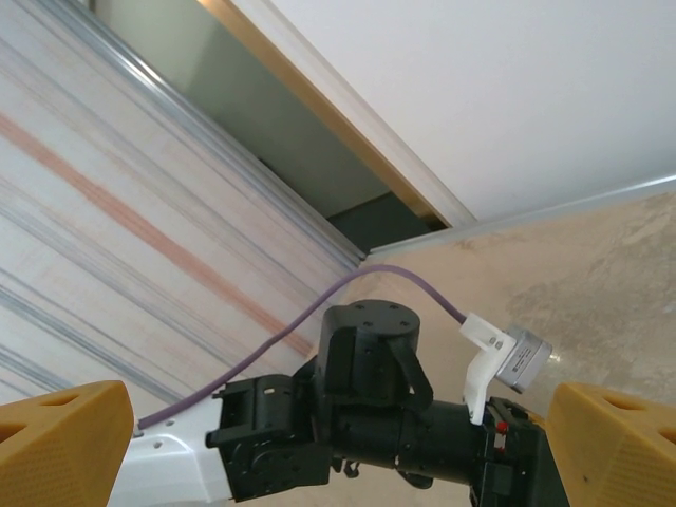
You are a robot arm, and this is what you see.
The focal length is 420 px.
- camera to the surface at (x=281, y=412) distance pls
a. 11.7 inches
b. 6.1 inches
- a
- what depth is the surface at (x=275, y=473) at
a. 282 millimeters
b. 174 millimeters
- a
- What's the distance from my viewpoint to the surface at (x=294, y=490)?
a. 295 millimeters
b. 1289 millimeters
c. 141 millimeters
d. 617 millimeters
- d
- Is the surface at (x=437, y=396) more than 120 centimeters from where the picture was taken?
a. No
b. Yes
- a
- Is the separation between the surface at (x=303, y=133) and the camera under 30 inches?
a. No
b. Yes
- a
